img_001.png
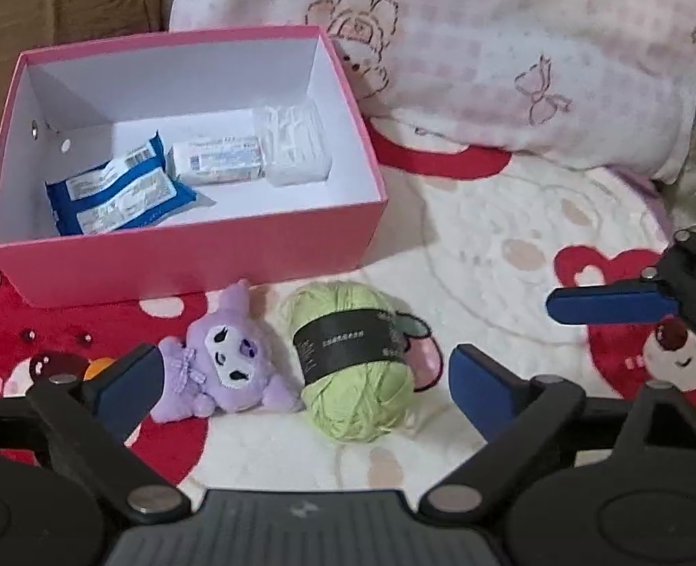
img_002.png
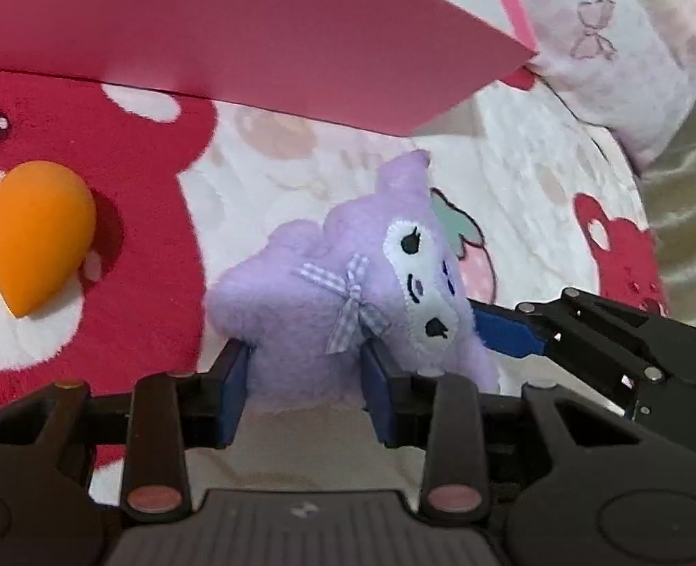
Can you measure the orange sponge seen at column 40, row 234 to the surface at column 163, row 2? 9.3 centimeters
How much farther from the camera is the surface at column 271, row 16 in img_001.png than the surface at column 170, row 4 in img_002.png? 27.9 centimeters
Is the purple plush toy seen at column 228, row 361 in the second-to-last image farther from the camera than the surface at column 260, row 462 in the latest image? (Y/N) Y
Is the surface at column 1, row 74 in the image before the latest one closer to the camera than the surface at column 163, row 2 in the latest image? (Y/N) N
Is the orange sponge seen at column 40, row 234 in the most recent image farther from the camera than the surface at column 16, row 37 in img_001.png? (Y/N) N
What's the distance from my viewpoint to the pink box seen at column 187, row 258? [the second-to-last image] 35.0 centimeters
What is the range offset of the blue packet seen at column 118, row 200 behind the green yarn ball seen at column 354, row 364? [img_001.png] 6.6 centimeters
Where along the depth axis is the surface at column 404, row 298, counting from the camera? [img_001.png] 43.8 centimeters
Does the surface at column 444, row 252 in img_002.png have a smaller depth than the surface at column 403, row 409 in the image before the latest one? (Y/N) Y
